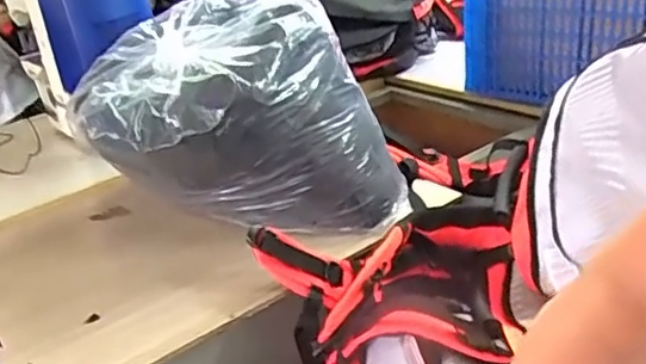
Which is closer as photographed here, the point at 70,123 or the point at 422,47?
the point at 70,123

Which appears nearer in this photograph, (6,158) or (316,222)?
(316,222)

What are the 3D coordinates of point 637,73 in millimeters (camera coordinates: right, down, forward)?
(385, -133, 853)

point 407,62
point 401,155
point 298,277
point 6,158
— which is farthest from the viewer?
point 407,62

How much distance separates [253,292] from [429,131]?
2.260ft

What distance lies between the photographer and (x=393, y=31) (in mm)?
1525

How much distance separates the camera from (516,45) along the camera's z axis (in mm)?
1294

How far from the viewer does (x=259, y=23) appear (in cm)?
94.2

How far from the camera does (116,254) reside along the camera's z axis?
97.3cm

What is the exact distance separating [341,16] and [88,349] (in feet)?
3.062

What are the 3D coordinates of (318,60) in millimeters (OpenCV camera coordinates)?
(-6, -166, 920)

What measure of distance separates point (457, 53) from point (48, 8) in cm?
101.5

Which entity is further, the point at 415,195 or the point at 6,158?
the point at 6,158

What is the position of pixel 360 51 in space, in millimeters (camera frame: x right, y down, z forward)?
(81, -284, 1478)

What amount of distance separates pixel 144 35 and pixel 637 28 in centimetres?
79.4

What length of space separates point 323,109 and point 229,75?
140mm

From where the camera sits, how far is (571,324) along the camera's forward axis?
1.209 ft

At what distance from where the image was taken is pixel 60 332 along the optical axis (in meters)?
0.816

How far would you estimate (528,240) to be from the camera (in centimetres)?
93.5

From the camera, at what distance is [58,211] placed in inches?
42.87

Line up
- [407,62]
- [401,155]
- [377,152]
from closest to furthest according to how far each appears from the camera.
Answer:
[377,152]
[401,155]
[407,62]

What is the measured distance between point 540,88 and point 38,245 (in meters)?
0.926

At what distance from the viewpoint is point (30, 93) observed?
1.732 meters
